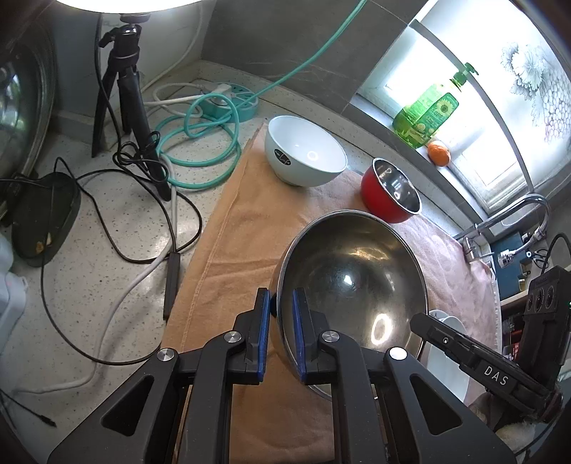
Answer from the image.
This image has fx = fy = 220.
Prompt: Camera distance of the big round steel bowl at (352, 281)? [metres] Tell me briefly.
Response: The big round steel bowl at (352, 281) has a depth from the camera of 0.175 metres.

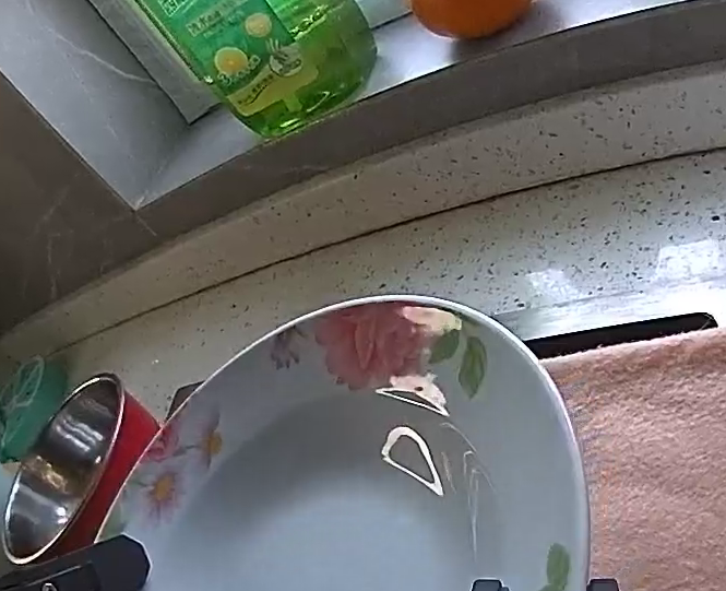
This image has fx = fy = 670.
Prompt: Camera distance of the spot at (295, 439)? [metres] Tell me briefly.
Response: The spot at (295, 439) has a depth from the camera of 0.206 metres.

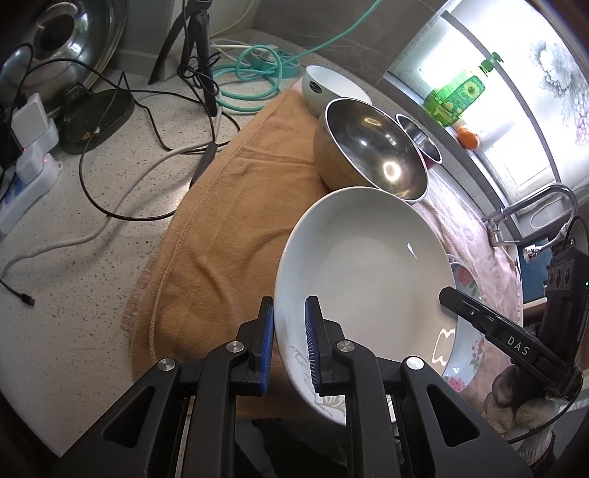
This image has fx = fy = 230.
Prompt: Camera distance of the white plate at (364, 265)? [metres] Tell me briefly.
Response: The white plate at (364, 265) has a depth from the camera of 0.171 metres.

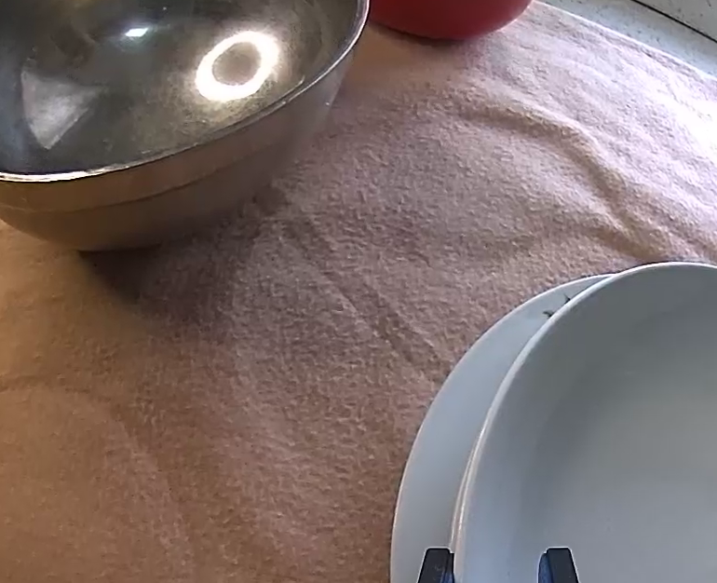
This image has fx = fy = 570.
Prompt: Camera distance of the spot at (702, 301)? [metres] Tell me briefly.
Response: The spot at (702, 301) has a depth from the camera of 0.150 metres.

